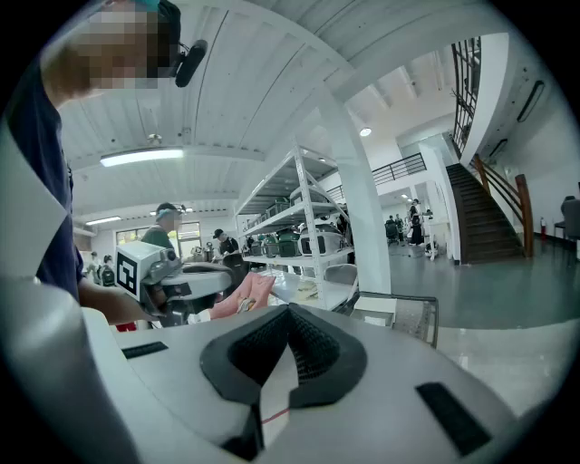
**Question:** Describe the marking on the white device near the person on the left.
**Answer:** It has a black-and-white square marker, like a printed code.

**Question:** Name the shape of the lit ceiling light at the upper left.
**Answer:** Long and narrow, like a bar

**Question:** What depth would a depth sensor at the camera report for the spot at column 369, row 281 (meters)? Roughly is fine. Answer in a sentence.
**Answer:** It's about 1.0 meters away.

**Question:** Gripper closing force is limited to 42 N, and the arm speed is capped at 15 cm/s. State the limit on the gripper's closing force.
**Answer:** 42 N

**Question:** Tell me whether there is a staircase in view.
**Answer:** Yes, there is a staircase on the right side of the photo.

